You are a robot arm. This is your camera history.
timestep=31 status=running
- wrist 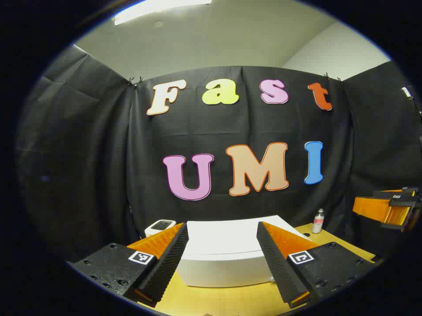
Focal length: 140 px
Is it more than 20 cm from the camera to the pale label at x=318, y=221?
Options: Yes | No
Yes
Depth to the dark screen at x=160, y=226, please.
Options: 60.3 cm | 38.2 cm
60.3 cm
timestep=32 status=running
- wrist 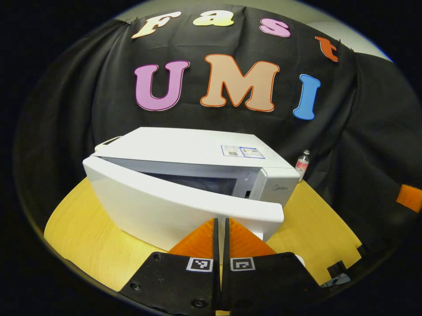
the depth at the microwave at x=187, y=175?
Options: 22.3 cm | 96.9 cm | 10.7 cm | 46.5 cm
22.3 cm
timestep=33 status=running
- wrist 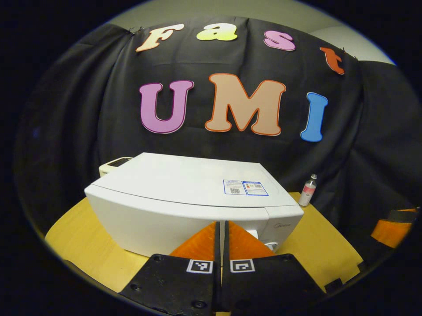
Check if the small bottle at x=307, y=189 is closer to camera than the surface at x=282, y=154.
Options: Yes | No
Yes
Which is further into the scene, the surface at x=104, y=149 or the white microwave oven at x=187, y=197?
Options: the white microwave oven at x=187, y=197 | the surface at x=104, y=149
the surface at x=104, y=149
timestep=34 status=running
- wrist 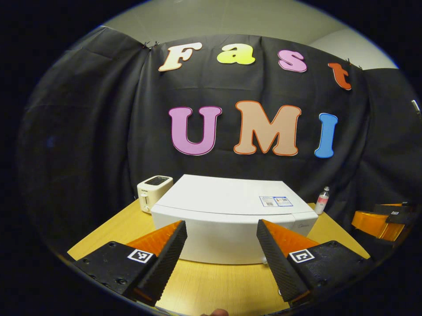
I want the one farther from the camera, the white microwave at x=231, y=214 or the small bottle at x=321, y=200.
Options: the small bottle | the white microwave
the small bottle
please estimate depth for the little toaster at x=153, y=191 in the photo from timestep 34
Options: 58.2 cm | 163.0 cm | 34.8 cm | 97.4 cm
58.2 cm
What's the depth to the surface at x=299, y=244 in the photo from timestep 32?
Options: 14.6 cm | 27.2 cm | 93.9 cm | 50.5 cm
27.2 cm
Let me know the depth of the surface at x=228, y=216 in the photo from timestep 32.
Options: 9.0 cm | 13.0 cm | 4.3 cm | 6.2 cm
13.0 cm
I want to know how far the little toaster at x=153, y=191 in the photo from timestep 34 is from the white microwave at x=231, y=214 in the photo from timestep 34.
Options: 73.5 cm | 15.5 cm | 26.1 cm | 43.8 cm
43.8 cm
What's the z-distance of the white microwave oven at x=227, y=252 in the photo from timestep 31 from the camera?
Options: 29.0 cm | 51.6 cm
29.0 cm
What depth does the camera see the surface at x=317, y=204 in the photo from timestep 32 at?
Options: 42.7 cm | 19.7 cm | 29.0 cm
42.7 cm
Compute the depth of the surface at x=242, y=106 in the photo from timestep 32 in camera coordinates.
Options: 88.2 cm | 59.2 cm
59.2 cm
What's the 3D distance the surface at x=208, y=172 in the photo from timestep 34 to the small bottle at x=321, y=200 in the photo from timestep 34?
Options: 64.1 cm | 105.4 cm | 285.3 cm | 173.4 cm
64.1 cm
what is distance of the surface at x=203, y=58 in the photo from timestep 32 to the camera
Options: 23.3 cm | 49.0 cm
49.0 cm
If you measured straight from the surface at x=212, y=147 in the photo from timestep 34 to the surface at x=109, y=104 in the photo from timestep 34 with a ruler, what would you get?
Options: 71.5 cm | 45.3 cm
71.5 cm
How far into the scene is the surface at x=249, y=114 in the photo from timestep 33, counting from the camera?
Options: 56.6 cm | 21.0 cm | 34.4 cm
56.6 cm
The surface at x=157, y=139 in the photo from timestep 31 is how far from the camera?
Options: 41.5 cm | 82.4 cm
82.4 cm
